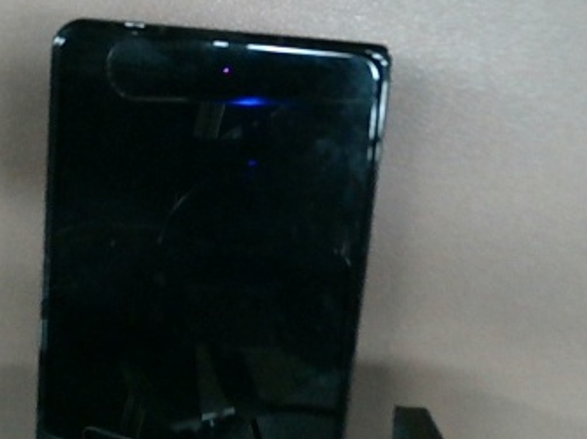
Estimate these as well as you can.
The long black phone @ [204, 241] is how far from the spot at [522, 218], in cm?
7.5 centimetres
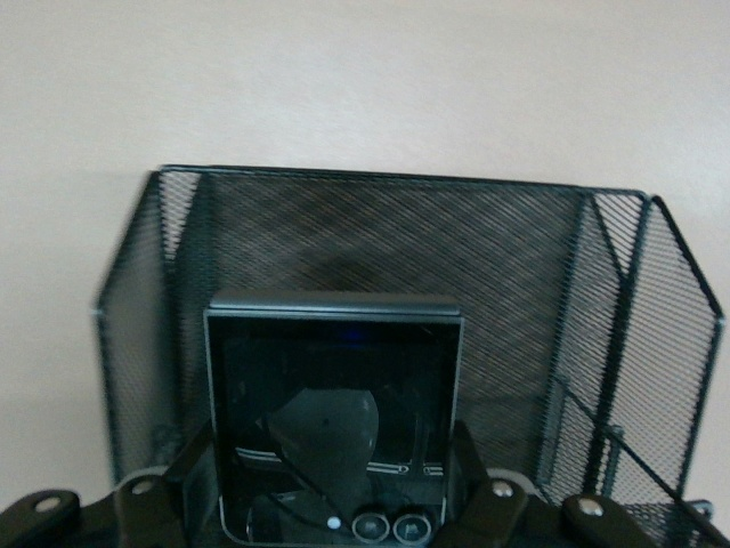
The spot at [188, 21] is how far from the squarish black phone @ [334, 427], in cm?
24.0 centimetres
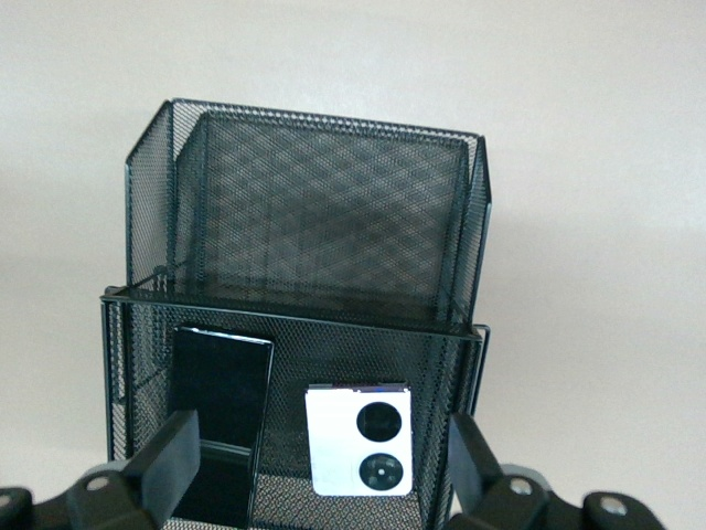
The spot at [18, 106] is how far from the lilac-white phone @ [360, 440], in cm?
42.8 centimetres
